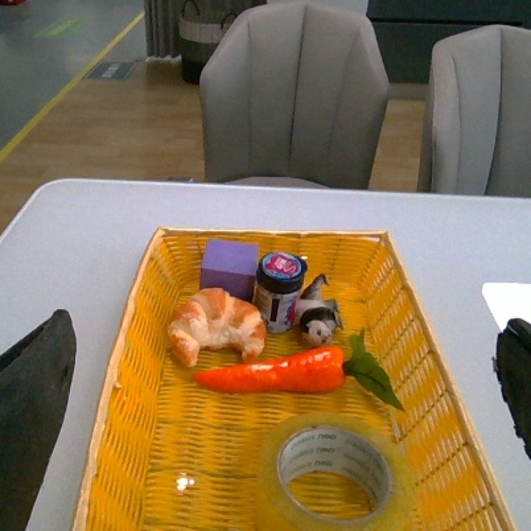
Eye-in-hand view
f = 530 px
> Left/right offset of the basket located at (164,429) with respect to the end effector?
A) left by 6.9 cm
B) right by 6.9 cm
A
> Along the gripper frame's vertical axis, how far is the tape from where the gripper points?
A) up by 29.2 cm
B) down by 29.2 cm
B
> gripper to the tape: go left or go right?
A) right
B) left
A
> How far must I push the gripper forward so the fingertips line up with the basket located at (164,429)?
A) 46.3 cm
B) 23.0 cm
C) 11.4 cm
B
> how far away is the tape from the camera in this shot
A) 203.3 cm
B) 41.7 cm
C) 70.8 cm
D) 119.9 cm
B
